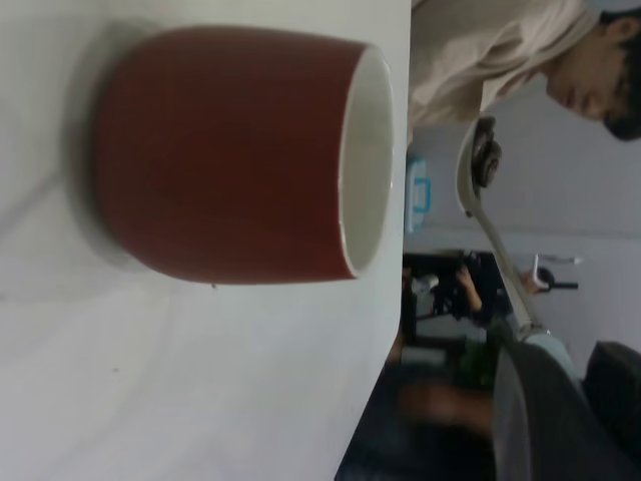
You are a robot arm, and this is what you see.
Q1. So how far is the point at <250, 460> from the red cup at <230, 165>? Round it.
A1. ~24 cm

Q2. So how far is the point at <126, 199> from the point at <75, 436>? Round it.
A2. ~9 cm

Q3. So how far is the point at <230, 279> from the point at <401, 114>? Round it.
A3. ~54 cm

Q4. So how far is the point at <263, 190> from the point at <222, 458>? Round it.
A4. ~20 cm

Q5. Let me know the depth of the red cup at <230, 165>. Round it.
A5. Close to 18 cm.

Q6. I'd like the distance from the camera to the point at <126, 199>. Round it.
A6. 19 cm, roughly.

